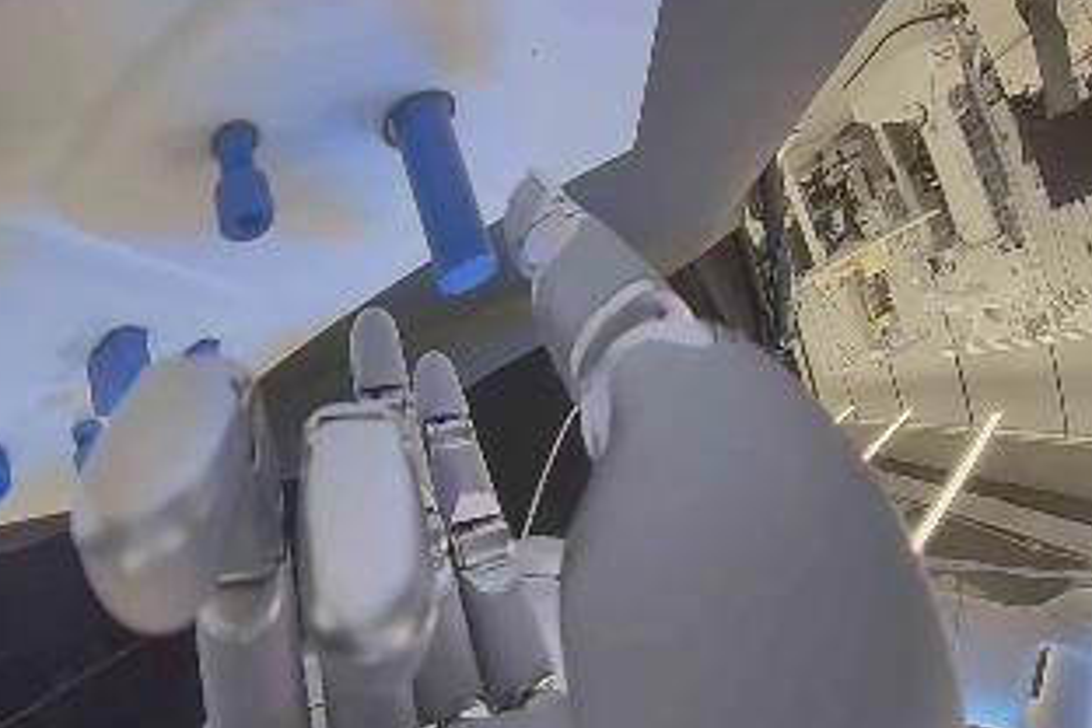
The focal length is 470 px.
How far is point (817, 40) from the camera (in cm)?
19.4
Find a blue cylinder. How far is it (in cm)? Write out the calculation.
Position in the image: (421, 127)
Edges: (413, 95), (465, 291)
Apparent size = sqrt((465 - 413)^2 + (291 - 95)^2) = 203 px
Real size ≈ 4.7 cm
Distance from the camera = focal length * real size / apparent size = 470 * 4.7 / 203 = 10.9 cm
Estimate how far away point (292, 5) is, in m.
0.070
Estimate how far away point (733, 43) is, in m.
0.172
